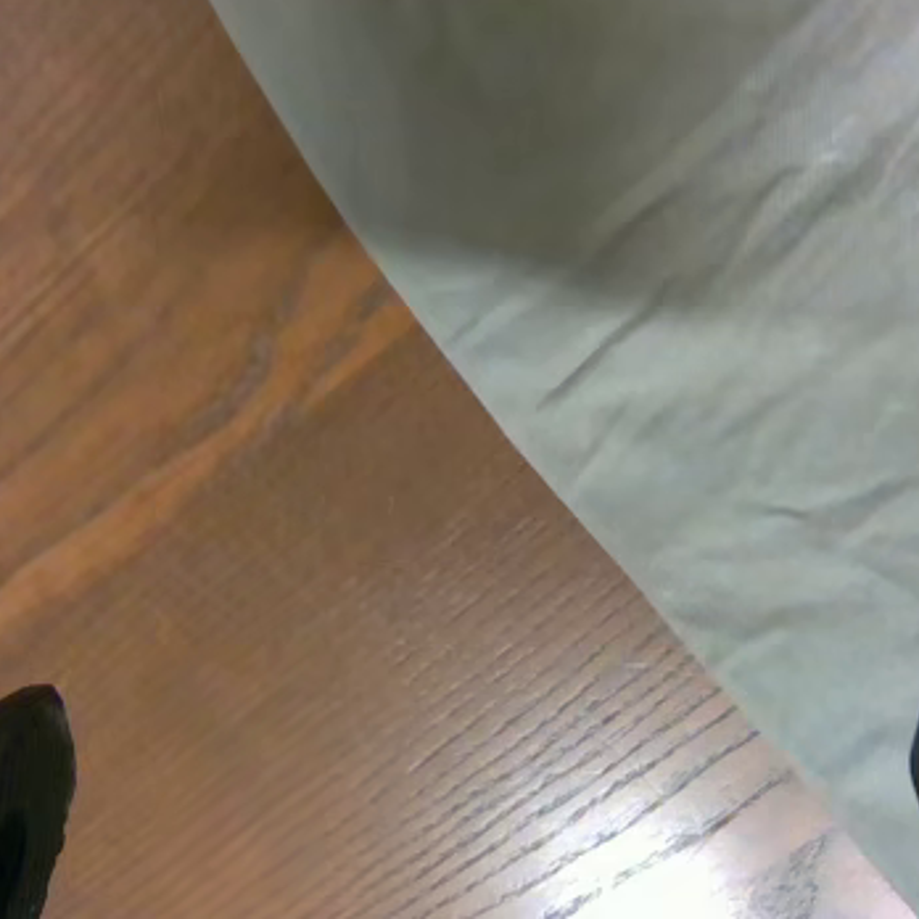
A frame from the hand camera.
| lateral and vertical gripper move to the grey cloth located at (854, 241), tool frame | 3.5 inches right / 1.1 inches up |
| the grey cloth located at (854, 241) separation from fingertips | 6.6 inches |
